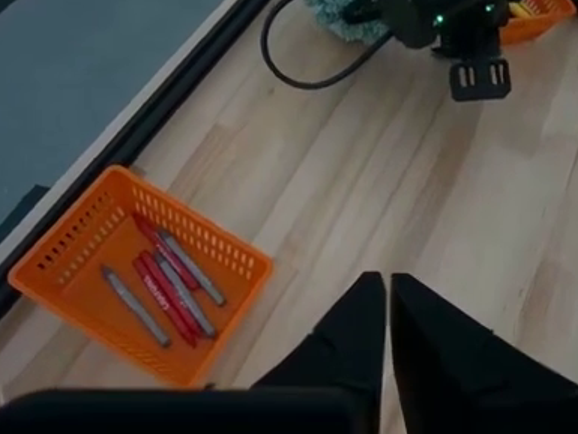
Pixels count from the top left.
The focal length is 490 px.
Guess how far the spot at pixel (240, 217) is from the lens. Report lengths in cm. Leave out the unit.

45.1

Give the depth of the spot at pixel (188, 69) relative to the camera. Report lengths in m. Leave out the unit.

0.496

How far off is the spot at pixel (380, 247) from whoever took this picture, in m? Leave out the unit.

0.451

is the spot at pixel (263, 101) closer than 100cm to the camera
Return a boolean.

True

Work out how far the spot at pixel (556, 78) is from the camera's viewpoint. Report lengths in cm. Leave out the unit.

55.3

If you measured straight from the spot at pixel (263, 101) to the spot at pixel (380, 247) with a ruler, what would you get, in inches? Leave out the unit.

7.5

